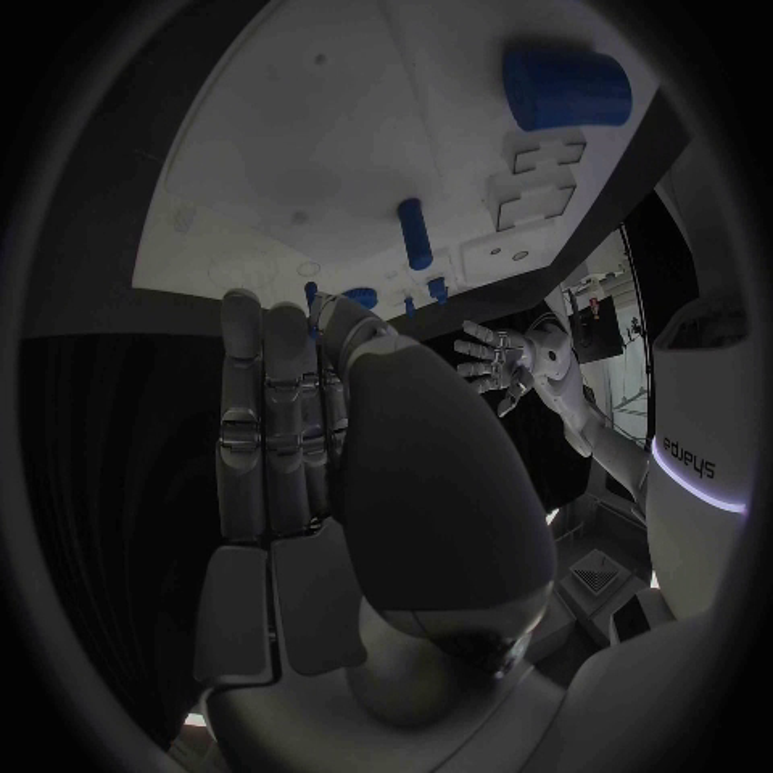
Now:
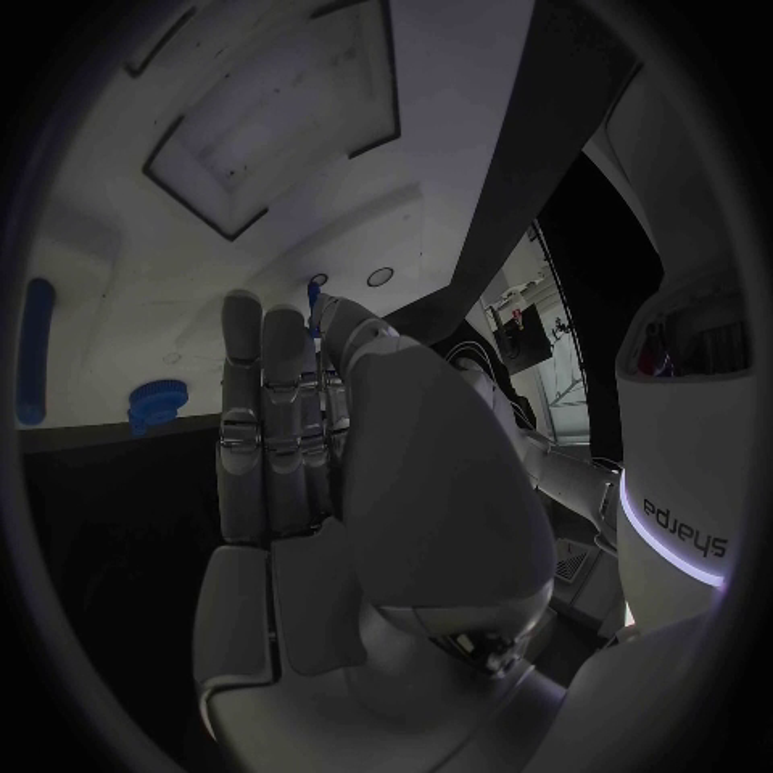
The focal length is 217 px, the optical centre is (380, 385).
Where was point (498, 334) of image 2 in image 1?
[573, 319]
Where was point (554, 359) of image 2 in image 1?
[625, 362]
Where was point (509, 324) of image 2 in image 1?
[585, 311]
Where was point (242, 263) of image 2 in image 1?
[473, 234]
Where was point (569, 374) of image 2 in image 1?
[637, 382]
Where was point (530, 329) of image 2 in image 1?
[605, 321]
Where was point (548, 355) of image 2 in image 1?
[619, 352]
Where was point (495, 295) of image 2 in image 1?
[574, 280]
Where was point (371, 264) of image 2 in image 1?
[519, 248]
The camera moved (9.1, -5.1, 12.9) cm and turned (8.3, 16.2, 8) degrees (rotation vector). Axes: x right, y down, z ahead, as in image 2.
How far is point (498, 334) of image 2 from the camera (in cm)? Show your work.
Match in image 1: (573, 319)
Lens distortion: too large to triangulate
Estimated depth ≈ 156.9 cm
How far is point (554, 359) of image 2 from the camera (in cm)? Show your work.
Match in image 1: (625, 362)
Lens distortion: too large to triangulate
Estimated depth ≈ 261.7 cm
